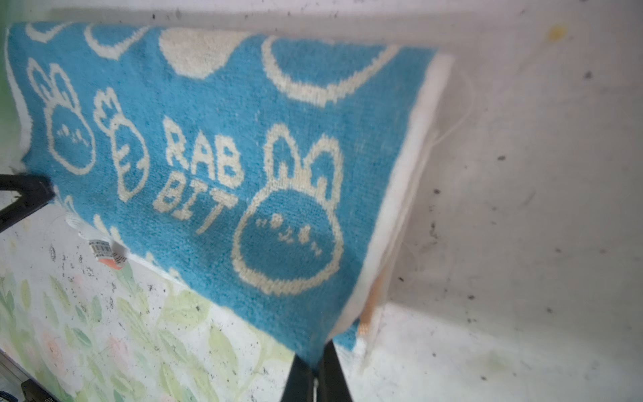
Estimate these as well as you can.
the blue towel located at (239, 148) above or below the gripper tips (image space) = above
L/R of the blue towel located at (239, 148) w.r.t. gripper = left
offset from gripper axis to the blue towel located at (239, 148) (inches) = left by 1.2, up by 2.6
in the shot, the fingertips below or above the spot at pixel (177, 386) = above
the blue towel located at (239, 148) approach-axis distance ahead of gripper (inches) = 1.5
